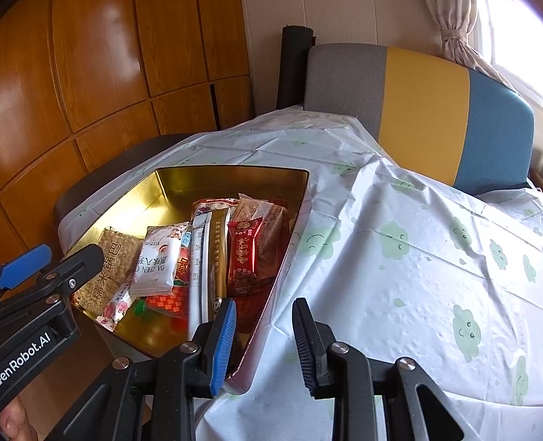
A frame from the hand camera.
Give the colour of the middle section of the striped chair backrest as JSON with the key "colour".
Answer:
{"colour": "yellow"}
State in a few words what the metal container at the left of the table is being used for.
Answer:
Holding packaged snacks
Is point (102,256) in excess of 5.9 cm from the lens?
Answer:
Yes.
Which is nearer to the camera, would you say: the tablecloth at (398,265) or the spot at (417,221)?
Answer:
The tablecloth.
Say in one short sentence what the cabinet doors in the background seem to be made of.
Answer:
The cabinet doors seem to be made of wood.
